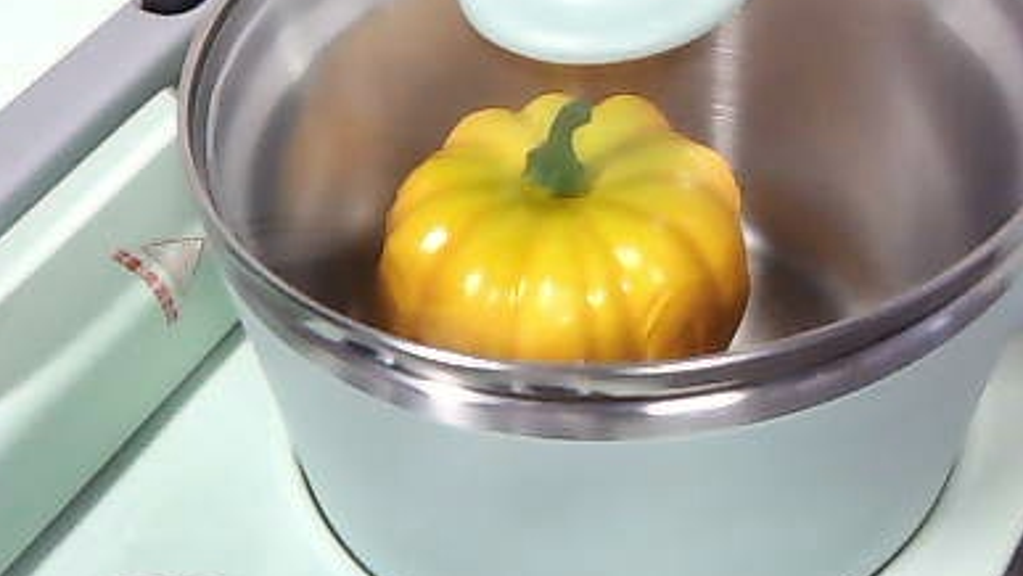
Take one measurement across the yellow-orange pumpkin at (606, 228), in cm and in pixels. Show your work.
Actual size ≈ 7.7 cm
Edge pixels: (383, 219), (745, 234)
Apparent size = √((745 − 383)² + (234 − 219)²) = 362 px
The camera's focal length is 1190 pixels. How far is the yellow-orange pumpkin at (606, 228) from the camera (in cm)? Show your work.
Distance = focal length × actual size / apparent size = 1190 × 7.7 / 362 = 25.3 cm
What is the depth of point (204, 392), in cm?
30.0
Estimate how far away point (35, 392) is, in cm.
26.9
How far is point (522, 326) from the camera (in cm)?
23.8
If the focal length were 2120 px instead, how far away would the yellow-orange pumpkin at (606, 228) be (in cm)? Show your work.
Distance = focal length × actual size / apparent size = 2120 × 7.7 / 362 = 45.1 cm
